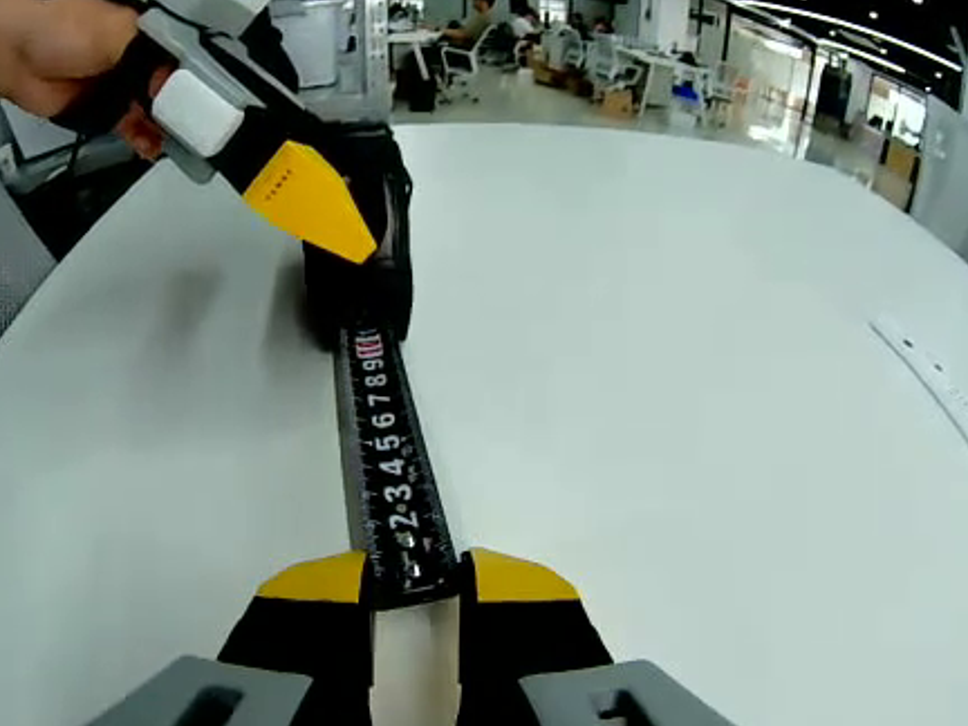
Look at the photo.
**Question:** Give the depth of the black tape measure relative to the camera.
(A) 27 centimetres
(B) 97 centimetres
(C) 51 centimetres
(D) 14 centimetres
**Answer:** (D) 14 centimetres

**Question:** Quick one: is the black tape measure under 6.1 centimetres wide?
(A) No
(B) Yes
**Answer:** (B) Yes

